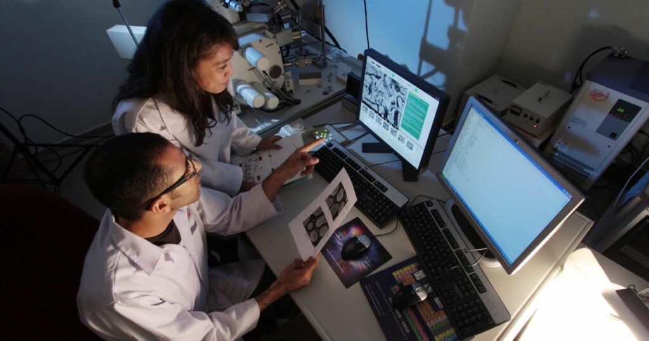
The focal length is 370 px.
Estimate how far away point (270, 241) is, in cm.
111.5
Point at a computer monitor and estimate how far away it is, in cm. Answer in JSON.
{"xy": [505, 186], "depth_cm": 89.6}
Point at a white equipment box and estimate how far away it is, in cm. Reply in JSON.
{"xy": [493, 94], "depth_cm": 188.2}
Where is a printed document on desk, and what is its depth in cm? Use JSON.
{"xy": [323, 215], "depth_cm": 103.2}
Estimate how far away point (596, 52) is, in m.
1.71
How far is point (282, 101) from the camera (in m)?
1.61
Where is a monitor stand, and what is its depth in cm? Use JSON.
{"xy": [470, 234], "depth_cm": 105.4}
